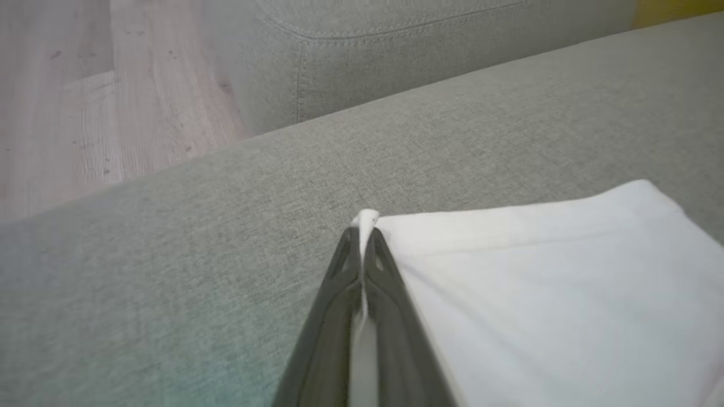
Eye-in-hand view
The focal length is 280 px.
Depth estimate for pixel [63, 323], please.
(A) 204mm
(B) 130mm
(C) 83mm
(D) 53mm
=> C
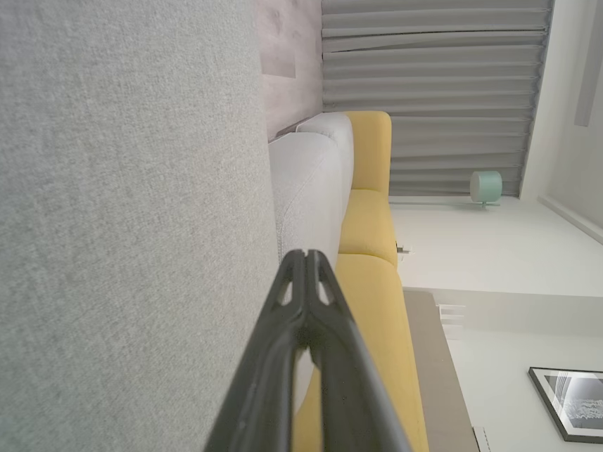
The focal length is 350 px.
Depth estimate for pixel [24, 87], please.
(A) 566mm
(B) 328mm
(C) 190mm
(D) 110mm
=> D
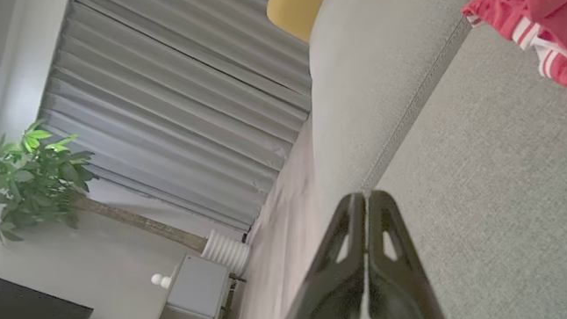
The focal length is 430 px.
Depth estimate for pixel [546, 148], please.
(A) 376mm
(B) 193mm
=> B
